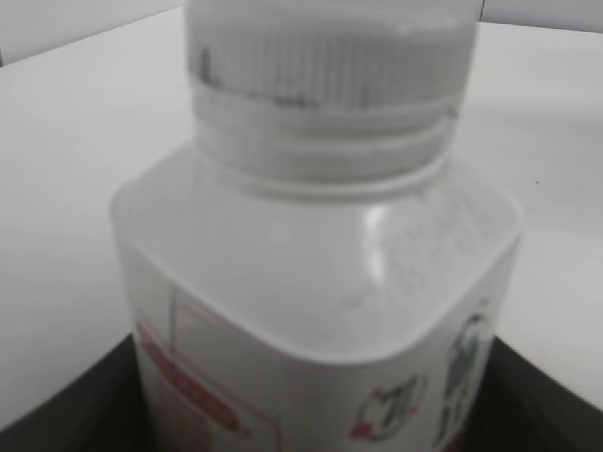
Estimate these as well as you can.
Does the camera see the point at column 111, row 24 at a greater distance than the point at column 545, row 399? yes
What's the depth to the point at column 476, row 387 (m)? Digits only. 0.102
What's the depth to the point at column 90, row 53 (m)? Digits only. 0.531
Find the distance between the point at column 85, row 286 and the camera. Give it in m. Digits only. 0.252
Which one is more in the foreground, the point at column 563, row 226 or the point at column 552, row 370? point at column 552, row 370
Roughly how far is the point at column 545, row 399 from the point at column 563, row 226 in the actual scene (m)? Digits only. 0.256
